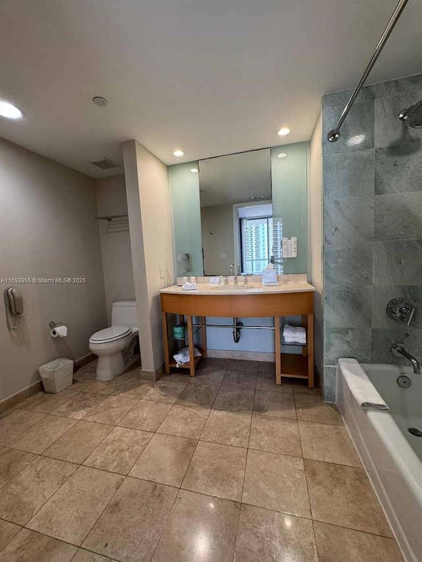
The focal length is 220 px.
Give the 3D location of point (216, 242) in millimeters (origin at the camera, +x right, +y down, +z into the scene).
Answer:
(65, -453, 2516)

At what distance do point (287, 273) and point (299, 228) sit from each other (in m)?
0.48

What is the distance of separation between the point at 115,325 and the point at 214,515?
212 cm

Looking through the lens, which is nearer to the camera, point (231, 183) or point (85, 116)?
point (85, 116)

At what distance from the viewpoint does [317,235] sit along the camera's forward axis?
1828 millimetres

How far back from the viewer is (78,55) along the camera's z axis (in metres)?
1.14

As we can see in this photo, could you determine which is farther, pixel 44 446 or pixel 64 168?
pixel 64 168

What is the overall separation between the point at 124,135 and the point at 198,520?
2.60 meters

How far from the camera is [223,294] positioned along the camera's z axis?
6.39 feet

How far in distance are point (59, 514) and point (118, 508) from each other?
28 centimetres

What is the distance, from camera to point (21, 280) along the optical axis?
1.98 metres

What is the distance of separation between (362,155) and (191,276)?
189cm

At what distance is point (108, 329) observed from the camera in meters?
2.45

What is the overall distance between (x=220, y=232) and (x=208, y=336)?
1262 millimetres

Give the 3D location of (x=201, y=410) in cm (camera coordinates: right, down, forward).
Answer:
(-8, 104, 173)

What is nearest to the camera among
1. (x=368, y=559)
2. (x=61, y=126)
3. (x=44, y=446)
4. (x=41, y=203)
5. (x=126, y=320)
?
(x=368, y=559)

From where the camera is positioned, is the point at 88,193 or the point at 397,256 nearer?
the point at 397,256

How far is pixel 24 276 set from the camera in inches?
78.9

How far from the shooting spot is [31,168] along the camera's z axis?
2.07 metres

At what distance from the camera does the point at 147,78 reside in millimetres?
1295

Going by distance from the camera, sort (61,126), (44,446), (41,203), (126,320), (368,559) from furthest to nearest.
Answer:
(126,320), (41,203), (61,126), (44,446), (368,559)

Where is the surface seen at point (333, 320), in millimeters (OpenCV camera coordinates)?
(930, 299, 1635)

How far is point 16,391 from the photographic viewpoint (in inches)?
75.2
